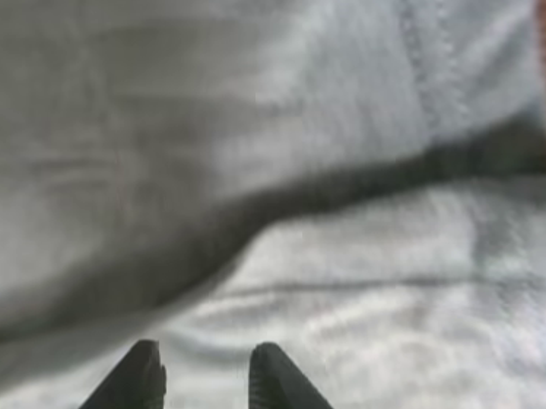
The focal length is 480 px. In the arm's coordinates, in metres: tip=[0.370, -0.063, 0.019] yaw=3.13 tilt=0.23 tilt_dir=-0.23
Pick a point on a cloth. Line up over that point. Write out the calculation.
Cloth: at (110, 136)
Spot straight below the gripper: (227, 294)
Error right in the picture ≈ -0.029 m
Error up in the picture ≈ 0.039 m
Picture right, in the arm's axes = (cos(yaw), sin(yaw)) = (cos(3.13), sin(3.13)) = (-1.000, 0.012)
Picture up, in the arm's axes = (-sin(yaw), cos(yaw)) = (-0.012, -1.000)
Move = error right × picture right + error up × picture up = -0.029 × (-1.000, 0.012) + 0.039 × (-0.012, -1.000) = (0.029, -0.039) m
Goal = tip + move = (0.370, -0.063) + (0.029, -0.039) = (0.399, -0.102) m
Length of the move = √(0.029² + (-0.039)²) = 0.049 m
Lined up to begin with (within 0.02 m)? 0.049 ≥ 0.02, so no
